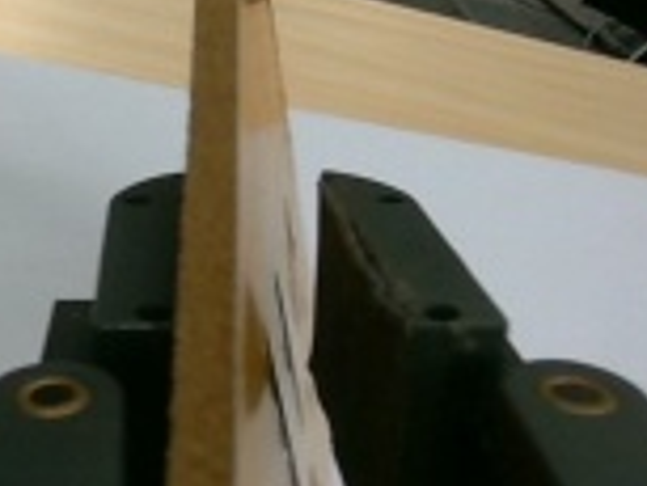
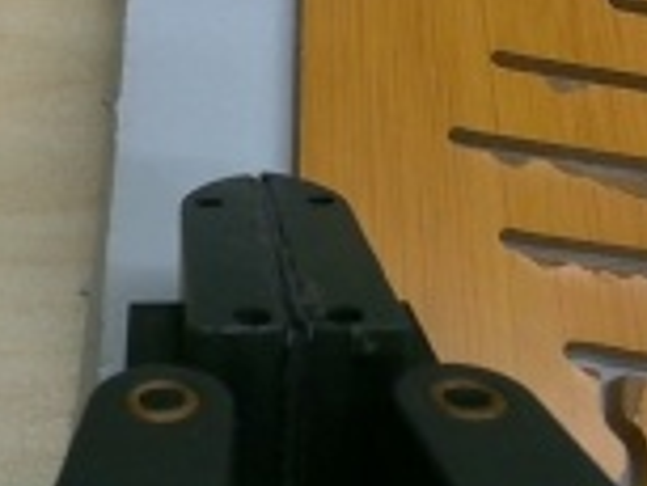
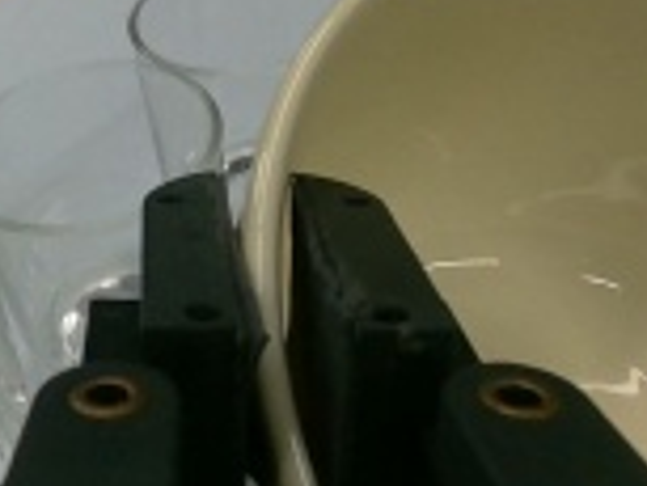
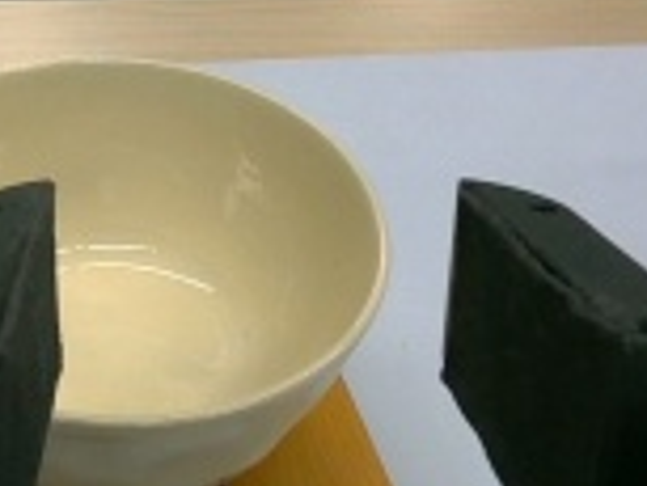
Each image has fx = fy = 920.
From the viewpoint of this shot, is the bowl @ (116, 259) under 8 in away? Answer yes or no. no
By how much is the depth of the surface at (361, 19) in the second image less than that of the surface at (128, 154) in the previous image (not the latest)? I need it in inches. 5.7 in
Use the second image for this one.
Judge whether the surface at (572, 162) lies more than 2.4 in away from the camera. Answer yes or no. yes
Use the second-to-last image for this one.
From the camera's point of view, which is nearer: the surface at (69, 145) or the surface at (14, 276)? the surface at (14, 276)
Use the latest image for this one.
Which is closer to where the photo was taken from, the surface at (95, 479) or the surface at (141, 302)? the surface at (95, 479)
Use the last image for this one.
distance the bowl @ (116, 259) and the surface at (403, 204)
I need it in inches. 4.5 in
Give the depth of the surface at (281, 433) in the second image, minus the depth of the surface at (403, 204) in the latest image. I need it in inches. -9.9 in
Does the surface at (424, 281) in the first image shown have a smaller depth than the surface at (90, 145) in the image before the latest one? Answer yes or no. yes
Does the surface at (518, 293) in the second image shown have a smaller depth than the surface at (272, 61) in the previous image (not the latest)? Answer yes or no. yes
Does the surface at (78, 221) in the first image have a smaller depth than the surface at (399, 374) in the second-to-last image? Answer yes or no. no
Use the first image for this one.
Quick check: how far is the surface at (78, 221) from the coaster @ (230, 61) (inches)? 5.6 in
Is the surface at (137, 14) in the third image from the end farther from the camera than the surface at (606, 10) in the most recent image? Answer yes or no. no
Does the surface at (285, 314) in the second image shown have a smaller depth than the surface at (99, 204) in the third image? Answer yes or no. yes
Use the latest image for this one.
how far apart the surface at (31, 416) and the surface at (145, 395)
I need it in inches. 6.2 in
